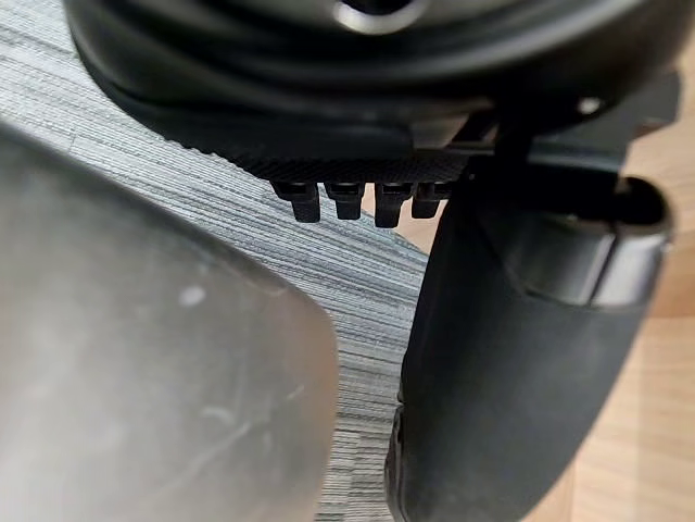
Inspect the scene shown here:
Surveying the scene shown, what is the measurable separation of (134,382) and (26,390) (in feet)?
0.06

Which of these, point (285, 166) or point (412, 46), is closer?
point (412, 46)

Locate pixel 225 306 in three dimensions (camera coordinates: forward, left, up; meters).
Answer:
(0.085, 0.035, -0.007)

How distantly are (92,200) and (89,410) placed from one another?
4.4cm

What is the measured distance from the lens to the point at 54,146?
1.326 feet

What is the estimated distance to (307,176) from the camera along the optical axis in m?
0.08

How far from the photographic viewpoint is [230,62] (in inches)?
1.69

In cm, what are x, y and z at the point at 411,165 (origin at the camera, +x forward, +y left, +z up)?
(6.3, -0.9, 2.1)

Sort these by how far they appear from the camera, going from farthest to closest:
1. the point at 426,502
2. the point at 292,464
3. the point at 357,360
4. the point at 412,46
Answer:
the point at 357,360
the point at 292,464
the point at 426,502
the point at 412,46

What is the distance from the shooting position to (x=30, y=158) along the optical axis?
66 mm

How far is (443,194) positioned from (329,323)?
0.06 meters

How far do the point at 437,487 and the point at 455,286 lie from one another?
1.67 inches

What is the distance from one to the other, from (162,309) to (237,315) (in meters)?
0.02

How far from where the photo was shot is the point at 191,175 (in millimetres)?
475

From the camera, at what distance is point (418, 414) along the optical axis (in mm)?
65

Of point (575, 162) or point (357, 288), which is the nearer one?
point (575, 162)

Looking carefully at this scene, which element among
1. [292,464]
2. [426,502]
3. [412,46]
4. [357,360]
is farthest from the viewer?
[357,360]

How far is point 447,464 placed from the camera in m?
0.06

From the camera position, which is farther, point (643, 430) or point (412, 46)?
point (643, 430)

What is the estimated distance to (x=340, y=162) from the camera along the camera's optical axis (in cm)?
7.2

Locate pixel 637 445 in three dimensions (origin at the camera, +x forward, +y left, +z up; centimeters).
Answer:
(58.9, -49.9, -30.4)

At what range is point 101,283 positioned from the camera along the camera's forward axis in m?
0.07

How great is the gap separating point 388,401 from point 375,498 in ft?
0.51
